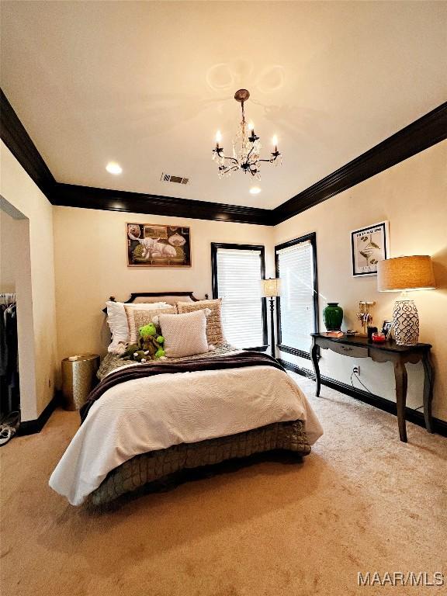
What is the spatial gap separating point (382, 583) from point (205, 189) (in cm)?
398

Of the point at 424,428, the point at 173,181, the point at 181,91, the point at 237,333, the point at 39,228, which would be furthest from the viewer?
the point at 237,333

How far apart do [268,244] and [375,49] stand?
3.23 metres

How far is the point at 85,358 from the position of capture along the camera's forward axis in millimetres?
3373

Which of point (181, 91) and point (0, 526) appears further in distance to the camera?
point (181, 91)

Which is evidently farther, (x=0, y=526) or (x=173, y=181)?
(x=173, y=181)

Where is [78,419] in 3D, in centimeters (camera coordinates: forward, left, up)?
(300, 161, -135)

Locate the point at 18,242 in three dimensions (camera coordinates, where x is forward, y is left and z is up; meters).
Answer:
(2.64, 2.01, 0.54)

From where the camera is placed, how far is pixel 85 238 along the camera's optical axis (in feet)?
12.2

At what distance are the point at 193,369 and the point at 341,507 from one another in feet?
4.09

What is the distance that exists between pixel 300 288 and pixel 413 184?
2013 millimetres

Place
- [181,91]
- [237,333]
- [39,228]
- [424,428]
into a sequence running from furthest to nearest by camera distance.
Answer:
1. [237,333]
2. [39,228]
3. [424,428]
4. [181,91]

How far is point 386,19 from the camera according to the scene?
153 cm

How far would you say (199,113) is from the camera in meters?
2.25

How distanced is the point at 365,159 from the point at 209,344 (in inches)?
109

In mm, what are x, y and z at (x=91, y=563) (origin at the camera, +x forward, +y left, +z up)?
(1318, 646, -1295)

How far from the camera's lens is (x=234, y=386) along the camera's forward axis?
191 centimetres

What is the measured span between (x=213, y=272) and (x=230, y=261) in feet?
1.33

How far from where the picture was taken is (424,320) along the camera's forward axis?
2549 millimetres

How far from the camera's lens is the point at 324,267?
12.3 feet

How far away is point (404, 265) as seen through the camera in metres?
2.34

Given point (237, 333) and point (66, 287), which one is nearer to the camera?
point (66, 287)

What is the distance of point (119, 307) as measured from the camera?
3.44m
